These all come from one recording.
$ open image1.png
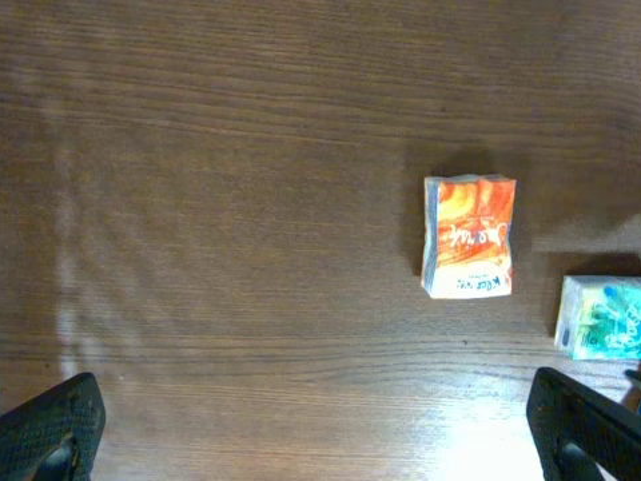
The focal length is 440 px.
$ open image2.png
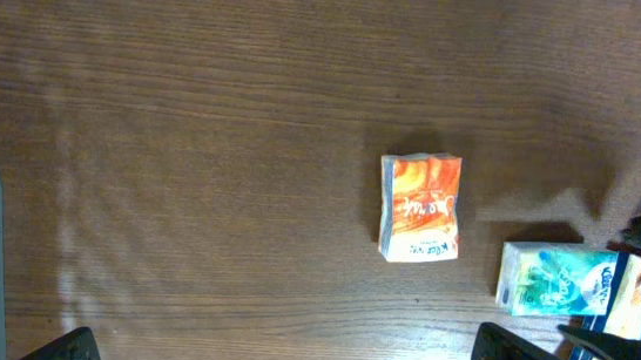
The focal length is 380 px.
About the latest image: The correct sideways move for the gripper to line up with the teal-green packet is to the right.
